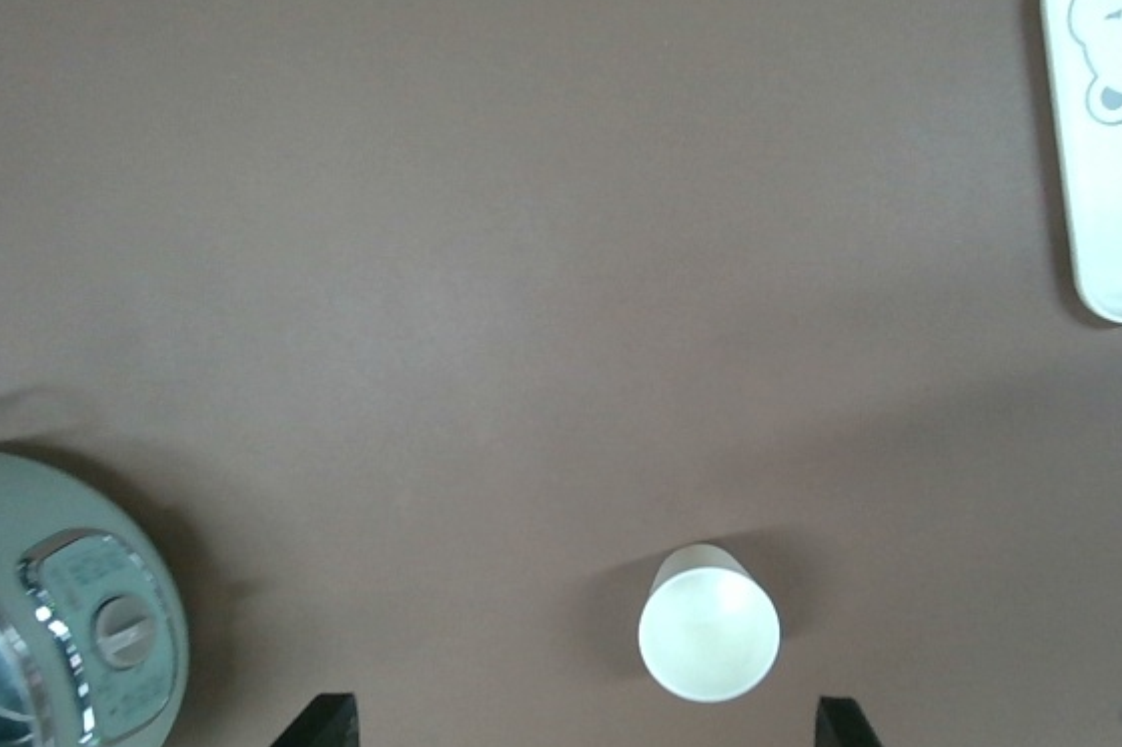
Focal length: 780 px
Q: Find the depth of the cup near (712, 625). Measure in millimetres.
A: About 423 mm.
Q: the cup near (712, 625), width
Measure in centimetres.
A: About 7.7 cm.
